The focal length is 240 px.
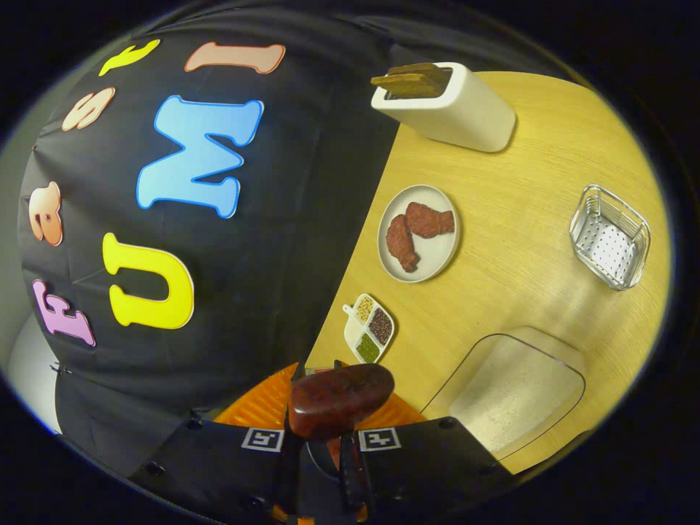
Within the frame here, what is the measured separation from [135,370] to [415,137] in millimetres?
1241

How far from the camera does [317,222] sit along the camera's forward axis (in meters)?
0.62

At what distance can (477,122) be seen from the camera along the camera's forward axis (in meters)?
0.21

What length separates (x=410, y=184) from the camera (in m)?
0.48

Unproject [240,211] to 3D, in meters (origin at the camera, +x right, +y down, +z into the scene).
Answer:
(-0.272, -0.150, 0.530)

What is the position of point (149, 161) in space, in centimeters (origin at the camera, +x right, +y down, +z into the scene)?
(-49.4, -30.3, 37.3)

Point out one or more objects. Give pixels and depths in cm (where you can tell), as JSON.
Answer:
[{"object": "light wooden table", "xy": [531, 181]}, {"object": "clear rice tray", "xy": [512, 390]}, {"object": "white holder", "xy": [445, 106]}, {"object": "wire basket", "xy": [611, 236]}, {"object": "meat plate", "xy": [419, 232], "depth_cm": 43.3}, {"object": "wooden spoon", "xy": [338, 399], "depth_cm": 6.1}]

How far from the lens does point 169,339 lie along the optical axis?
542mm

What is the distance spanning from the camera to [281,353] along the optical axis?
29.16 inches

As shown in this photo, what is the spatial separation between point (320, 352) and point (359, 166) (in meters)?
0.67

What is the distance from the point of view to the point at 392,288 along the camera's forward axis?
0.50 meters

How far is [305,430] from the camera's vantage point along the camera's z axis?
0.06 meters

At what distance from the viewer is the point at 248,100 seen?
1.360 feet

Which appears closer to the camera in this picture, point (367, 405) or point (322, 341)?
point (367, 405)

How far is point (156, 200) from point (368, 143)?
597 millimetres

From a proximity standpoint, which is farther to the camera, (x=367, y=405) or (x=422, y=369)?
(x=422, y=369)

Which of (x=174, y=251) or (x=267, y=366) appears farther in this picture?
(x=267, y=366)

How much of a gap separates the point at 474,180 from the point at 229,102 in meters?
0.59
